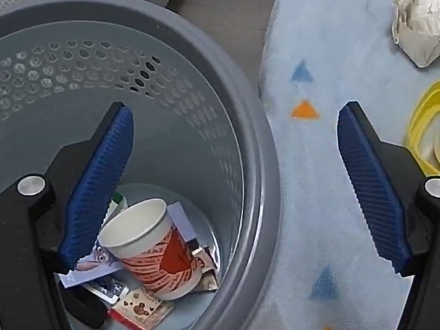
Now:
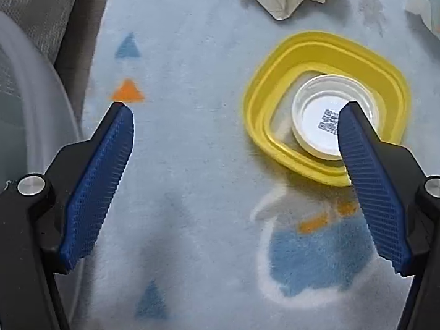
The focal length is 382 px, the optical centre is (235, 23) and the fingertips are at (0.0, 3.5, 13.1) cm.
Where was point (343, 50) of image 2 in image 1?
out of view
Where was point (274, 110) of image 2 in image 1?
[420, 138]
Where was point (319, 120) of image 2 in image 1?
out of view
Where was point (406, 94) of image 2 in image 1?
out of view
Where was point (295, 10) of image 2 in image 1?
[432, 62]
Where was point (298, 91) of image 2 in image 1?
out of view
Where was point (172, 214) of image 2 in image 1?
[346, 215]
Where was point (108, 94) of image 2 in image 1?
[288, 111]
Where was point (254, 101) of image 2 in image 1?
[414, 128]
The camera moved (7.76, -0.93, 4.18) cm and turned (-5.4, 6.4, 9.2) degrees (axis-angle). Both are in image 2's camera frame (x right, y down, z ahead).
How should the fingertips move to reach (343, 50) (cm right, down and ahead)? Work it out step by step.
Same point in image 1: out of view, so can't triangulate
Depth ≈ 18.4 cm
Right of the camera ≈ 5.4 cm
Down from the camera ≈ 1.4 cm
Offset = (right, down, depth) - fingertips = (5.4, 1.4, 18.4) - (0.0, 3.5, 13.1) = (5.4, -2.1, 5.3) cm
Would closing now pinch that exact spot? no
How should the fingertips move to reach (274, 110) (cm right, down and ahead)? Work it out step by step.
Same point in image 1: (420, 138)
Lens distortion: too large to triangulate
Depth ≈ 17.2 cm
Right of the camera = (x - centre x) * depth / focal length = (274 - 235) * 17.2 / 382 = 1.8 cm
Down from the camera = (y - centre y) * depth / focal length = (110 - 23) * 17.2 / 382 = 3.9 cm
Offset = (right, down, depth) - fingertips = (1.8, 3.9, 17.2) - (0.0, 3.5, 13.1) = (1.8, 0.4, 4.1) cm
Would closing now pinch that exact spot? no
